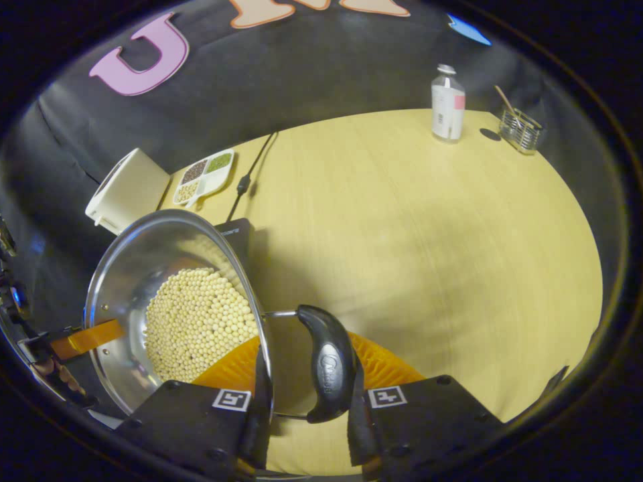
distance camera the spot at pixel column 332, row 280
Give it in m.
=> 0.255 m from the camera.
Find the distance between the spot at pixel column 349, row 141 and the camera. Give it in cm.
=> Approximately 38.3 cm.
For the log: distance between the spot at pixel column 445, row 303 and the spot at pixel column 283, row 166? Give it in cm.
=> It comes to 36.8 cm.
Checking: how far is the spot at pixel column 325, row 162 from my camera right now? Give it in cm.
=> 36.3 cm, roughly.
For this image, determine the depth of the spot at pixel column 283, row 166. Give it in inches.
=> About 15.1 in from the camera.
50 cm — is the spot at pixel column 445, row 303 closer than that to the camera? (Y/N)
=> Y
